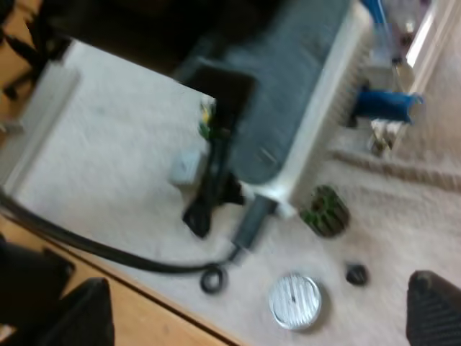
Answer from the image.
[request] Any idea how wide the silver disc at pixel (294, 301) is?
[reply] approximately 0.049 m
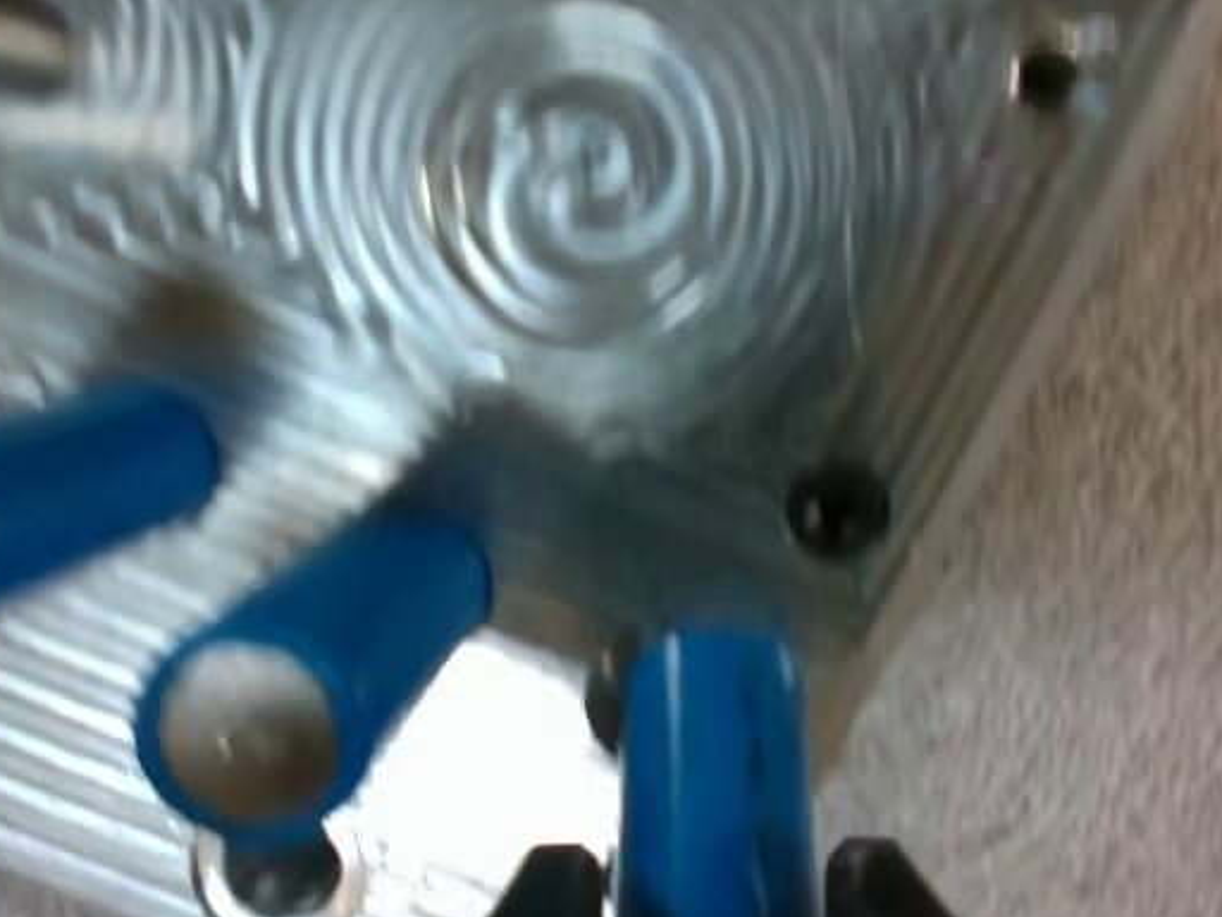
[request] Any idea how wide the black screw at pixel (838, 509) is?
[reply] approximately 0.010 m
